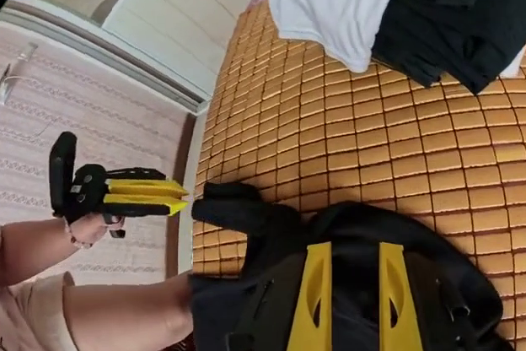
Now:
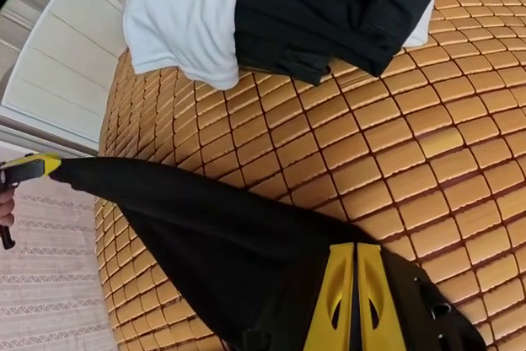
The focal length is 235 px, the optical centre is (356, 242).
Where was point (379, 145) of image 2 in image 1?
[465, 144]
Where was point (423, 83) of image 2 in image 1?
[507, 106]
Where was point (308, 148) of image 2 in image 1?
[412, 133]
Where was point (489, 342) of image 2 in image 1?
[510, 316]
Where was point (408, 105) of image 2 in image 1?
[492, 119]
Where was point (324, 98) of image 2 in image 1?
[431, 99]
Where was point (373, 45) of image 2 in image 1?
[478, 73]
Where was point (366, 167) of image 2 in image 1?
[452, 157]
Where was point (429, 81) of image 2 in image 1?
[512, 105]
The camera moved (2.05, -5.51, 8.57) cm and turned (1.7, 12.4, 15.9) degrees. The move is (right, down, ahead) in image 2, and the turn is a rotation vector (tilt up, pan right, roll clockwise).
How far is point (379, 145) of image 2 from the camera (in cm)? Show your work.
In image 1: (465, 144)
Lens distortion: too large to triangulate
Depth by eye ≈ 24.1 cm
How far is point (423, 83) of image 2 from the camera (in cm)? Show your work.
In image 1: (507, 106)
Lens distortion: too large to triangulate
Depth by eye ≈ 23.7 cm
